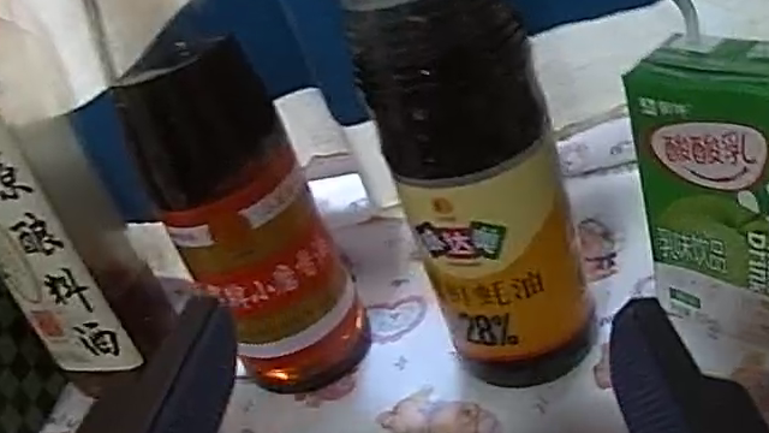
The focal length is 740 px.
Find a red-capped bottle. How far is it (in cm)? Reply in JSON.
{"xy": [250, 233], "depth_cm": 27.3}
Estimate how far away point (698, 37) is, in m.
0.251
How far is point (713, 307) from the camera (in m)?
0.262
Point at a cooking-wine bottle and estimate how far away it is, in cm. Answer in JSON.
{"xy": [22, 220], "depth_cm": 28.3}
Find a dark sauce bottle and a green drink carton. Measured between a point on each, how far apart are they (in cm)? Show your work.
Dark sauce bottle: at (454, 149), depth: about 22.9 cm
Green drink carton: at (731, 197), depth: about 23.4 cm
Difference across the image: about 9.6 cm
Depth difference = 23.4 - 22.9 = 0.5 cm
Total distance = sqrt(difference across the image^2 + depth difference^2) = sqrt(9.6^2 + 0.5^2) = 9.6 cm
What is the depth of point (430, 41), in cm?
21.8
